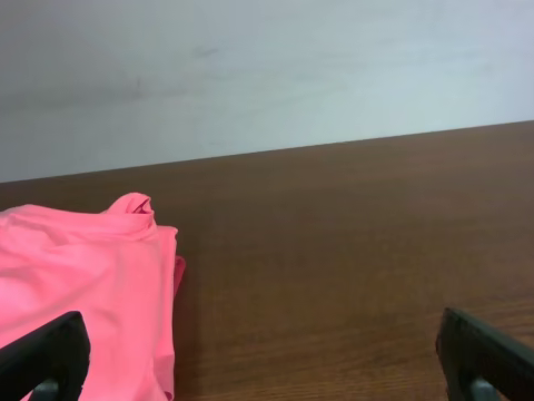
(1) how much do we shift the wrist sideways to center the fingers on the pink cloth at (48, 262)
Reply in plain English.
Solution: My estimate is 171 millimeters left.
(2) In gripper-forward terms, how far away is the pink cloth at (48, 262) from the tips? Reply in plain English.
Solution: Still 161 millimeters.
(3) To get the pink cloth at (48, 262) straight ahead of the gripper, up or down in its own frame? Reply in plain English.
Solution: The gripper should go down.
